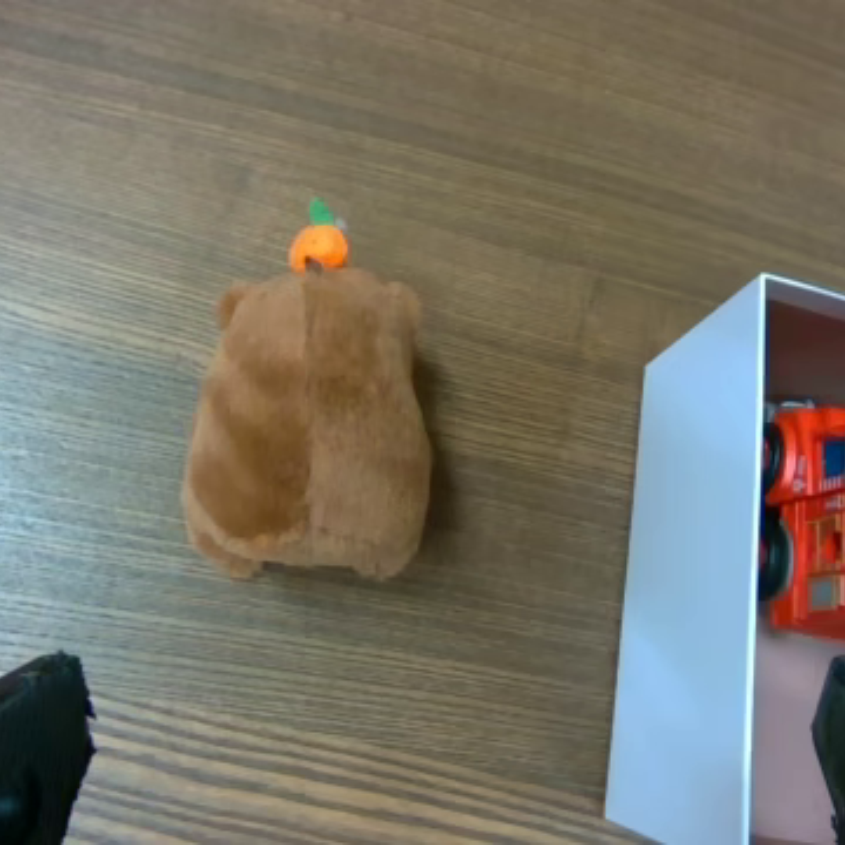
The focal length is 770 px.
how wide the brown plush at (306, 472) is? I need it in cm. 6.8 cm.
From where this photo was taken, how far away is the brown plush at (306, 472)? I need it in cm. 21.9 cm.
